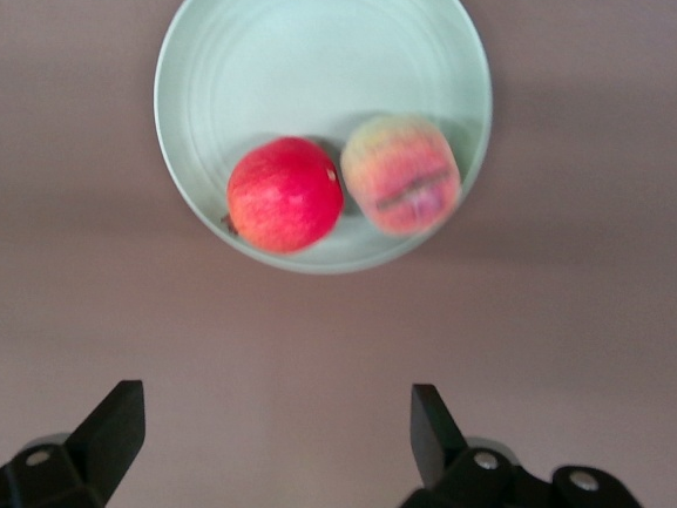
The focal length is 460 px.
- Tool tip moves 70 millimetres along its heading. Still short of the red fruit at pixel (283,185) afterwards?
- yes
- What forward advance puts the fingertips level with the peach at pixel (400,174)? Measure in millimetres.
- about 124 millimetres
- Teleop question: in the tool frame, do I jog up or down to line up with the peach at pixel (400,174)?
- up
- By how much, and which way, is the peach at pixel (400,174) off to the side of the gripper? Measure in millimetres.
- right: 66 millimetres
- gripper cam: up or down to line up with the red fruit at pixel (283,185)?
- up
